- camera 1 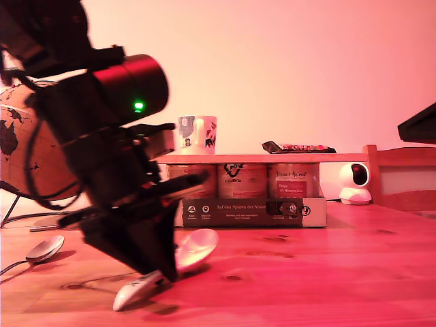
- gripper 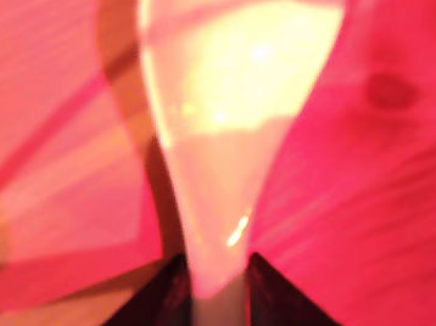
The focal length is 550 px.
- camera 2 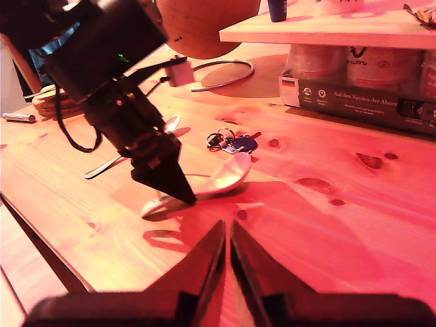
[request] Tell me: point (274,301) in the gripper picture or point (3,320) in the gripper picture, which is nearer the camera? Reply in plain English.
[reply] For point (274,301) in the gripper picture versus point (3,320) in the gripper picture, closer to the camera is point (274,301) in the gripper picture.
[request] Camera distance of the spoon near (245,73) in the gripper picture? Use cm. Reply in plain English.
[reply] The spoon near (245,73) in the gripper picture lies at roughly 12.8 centimeters from the camera.
